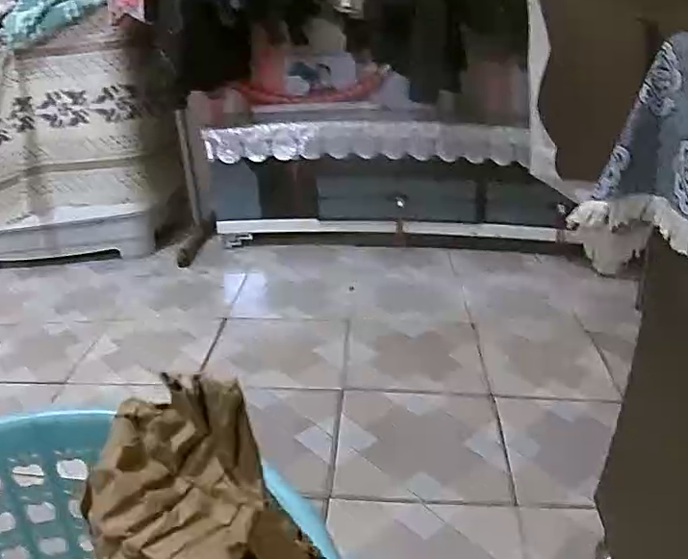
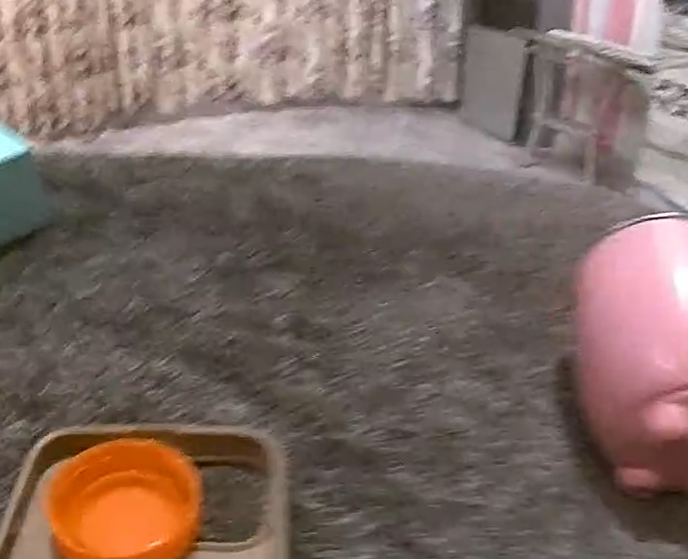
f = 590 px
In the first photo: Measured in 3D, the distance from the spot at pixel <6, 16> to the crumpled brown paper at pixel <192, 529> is 200cm.
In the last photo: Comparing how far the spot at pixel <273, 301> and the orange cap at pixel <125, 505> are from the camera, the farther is the spot at pixel <273, 301>.
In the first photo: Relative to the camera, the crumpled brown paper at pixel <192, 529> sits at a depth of 9cm.
